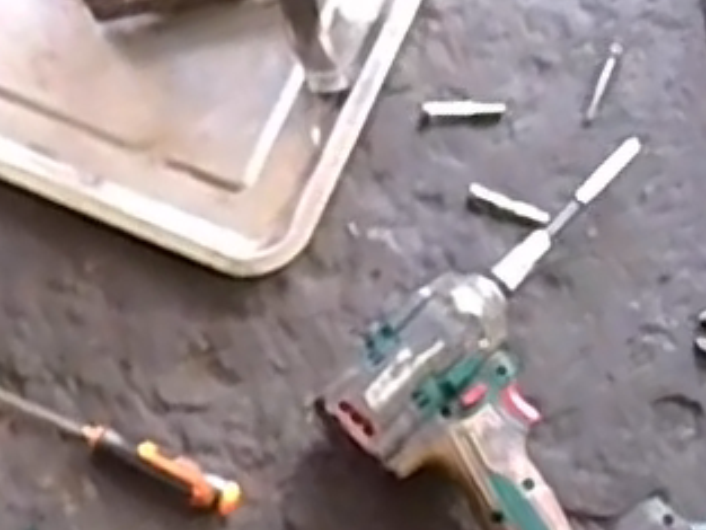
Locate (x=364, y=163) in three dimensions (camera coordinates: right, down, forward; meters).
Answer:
(0.007, -0.062, 0.812)

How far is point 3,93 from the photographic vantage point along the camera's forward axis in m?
0.832

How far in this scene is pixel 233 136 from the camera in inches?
32.31

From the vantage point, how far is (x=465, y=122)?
2.683ft

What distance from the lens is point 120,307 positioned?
0.807 metres

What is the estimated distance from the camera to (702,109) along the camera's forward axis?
81.1 cm

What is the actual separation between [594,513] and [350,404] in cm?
15.9

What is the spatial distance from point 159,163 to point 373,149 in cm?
13.1

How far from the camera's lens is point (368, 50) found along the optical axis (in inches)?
32.44

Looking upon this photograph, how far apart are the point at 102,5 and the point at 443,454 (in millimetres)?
336

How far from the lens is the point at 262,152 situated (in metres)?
0.816

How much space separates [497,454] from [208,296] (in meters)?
0.205

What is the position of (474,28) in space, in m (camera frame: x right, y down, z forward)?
(0.076, -0.148, 0.833)

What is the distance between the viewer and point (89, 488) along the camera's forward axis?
78.2cm

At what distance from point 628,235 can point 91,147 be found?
33.1 cm

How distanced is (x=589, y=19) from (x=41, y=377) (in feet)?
1.316

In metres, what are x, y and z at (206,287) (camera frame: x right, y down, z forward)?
(-0.088, 0.014, 0.808)

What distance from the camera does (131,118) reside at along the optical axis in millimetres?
832
